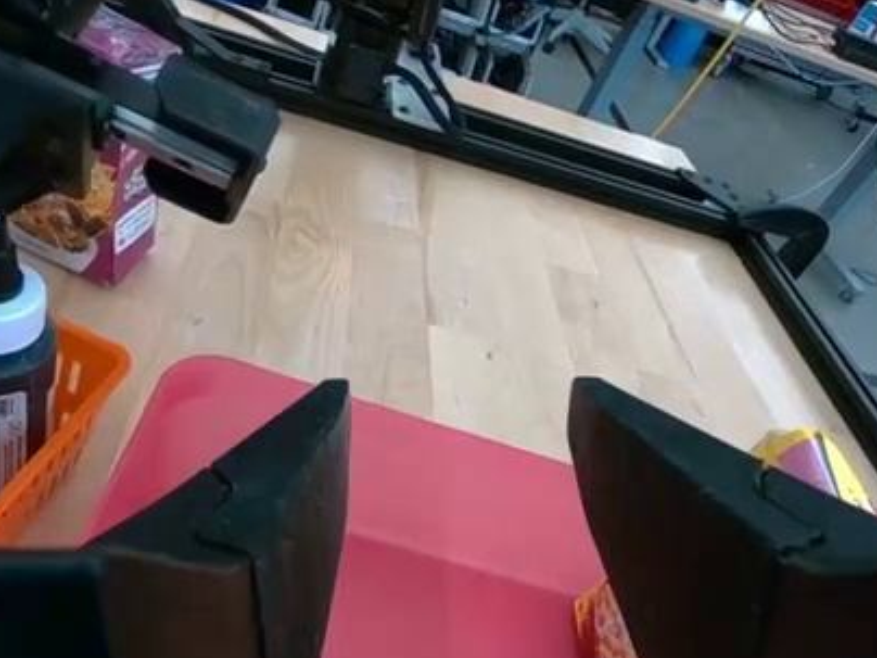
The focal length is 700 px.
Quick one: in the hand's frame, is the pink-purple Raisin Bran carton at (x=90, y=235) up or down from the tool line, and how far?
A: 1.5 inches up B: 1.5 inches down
B: 1.5 inches down
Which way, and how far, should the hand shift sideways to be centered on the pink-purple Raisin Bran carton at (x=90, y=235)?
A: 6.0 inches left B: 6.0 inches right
A: 6.0 inches left
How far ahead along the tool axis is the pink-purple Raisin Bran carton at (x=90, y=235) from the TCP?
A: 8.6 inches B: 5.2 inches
A: 8.6 inches
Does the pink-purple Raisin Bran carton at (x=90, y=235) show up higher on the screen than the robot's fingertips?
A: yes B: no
A: yes
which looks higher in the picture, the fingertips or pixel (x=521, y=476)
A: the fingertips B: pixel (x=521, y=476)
A: the fingertips
